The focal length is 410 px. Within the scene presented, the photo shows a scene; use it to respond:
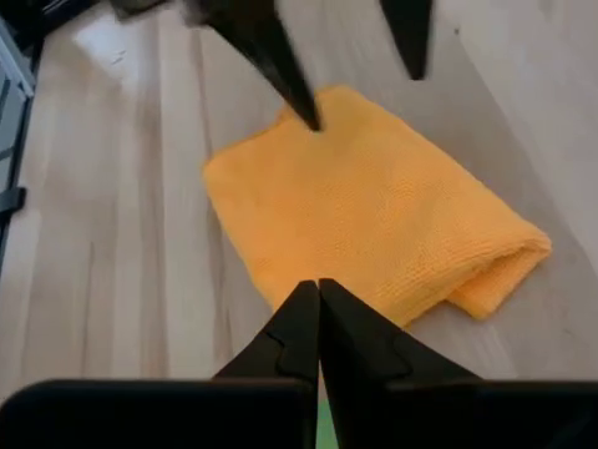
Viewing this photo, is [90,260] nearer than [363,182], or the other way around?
[363,182]

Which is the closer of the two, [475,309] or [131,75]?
[475,309]

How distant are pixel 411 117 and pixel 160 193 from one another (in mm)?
195

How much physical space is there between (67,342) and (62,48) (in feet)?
1.280

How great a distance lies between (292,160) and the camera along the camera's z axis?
25.5 centimetres

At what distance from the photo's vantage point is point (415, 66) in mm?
208

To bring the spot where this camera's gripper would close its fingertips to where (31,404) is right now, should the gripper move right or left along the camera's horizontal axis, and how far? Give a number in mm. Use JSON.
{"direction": "left", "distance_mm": 28}

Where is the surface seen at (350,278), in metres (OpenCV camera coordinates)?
(0.026, 0.027, 0.206)

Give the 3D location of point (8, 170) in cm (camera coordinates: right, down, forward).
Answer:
(-31.8, -5.9, 42.1)

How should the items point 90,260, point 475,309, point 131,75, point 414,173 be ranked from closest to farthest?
1. point 475,309
2. point 414,173
3. point 90,260
4. point 131,75

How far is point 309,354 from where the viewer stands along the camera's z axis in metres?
0.066

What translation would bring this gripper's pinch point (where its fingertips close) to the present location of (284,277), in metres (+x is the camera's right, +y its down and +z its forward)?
(-0.012, 0.009, 0.111)

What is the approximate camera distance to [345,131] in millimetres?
248

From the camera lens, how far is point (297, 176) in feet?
0.815

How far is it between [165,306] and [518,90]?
25.7cm

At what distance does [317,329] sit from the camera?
3.00 inches

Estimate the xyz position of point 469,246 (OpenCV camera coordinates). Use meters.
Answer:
(0.077, 0.010, 0.188)

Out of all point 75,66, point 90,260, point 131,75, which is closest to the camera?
point 90,260

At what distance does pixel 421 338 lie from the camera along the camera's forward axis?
20.5 centimetres

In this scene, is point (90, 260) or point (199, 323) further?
point (90, 260)

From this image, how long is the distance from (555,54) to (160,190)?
27.9cm

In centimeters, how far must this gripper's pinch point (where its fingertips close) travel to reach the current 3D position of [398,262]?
10.0

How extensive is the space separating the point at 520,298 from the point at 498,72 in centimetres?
13.7

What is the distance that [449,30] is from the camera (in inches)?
10.86

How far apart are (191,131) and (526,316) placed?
269mm

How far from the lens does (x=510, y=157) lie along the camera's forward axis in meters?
0.226

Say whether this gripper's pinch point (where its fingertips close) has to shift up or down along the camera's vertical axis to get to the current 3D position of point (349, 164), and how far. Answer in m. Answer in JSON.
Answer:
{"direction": "up", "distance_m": 0.055}
